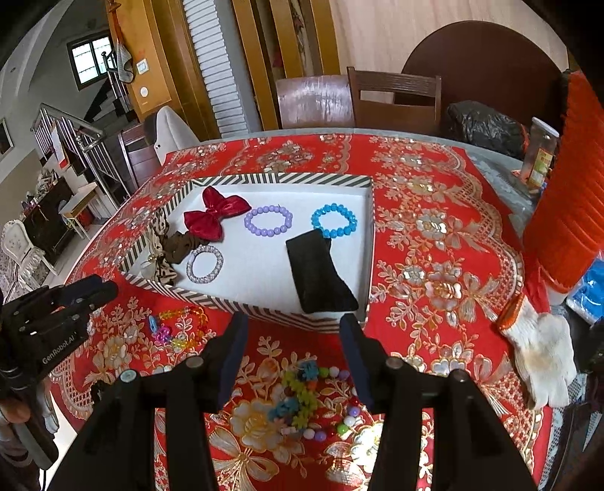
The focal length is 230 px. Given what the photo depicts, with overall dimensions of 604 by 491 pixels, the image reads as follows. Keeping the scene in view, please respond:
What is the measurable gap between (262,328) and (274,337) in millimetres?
17

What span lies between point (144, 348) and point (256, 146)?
52.2cm

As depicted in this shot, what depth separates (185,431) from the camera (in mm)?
44

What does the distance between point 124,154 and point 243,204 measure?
1184mm

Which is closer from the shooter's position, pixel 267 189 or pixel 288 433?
pixel 288 433

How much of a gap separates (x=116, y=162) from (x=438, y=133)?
260.1cm

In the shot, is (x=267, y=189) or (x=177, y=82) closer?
(x=267, y=189)

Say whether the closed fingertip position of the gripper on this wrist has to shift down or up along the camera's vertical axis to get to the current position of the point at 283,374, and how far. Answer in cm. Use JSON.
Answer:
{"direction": "down", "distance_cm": 6.9}

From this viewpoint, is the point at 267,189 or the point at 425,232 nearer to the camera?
the point at 425,232

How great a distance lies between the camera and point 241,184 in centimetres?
38.3

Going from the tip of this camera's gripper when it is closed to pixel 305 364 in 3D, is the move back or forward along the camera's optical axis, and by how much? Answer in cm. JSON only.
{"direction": "forward", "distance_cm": 4.7}

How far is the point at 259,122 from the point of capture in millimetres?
1192

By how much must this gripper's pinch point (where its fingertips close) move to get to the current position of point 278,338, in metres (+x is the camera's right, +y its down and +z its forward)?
(-0.014, 0.042, 0.087)

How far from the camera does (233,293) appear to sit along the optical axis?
0.258m

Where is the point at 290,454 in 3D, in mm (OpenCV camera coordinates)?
(-1, 162, 141)

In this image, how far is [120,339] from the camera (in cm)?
23.4

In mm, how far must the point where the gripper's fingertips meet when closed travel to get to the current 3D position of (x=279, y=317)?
77

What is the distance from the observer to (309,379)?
168 mm

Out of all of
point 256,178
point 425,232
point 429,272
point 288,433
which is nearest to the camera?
point 288,433

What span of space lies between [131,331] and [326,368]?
24.9 centimetres

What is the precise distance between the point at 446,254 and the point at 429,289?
0.064m

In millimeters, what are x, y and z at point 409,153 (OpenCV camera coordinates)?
(261, -233, 427)

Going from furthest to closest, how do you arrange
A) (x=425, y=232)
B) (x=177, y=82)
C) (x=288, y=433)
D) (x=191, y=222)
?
(x=177, y=82)
(x=191, y=222)
(x=425, y=232)
(x=288, y=433)

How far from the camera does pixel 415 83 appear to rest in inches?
24.26

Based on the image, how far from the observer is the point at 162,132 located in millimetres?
852

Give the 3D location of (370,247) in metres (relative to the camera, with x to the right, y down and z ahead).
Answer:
(0.086, -0.012, 0.240)

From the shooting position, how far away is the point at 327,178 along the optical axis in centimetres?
33.2
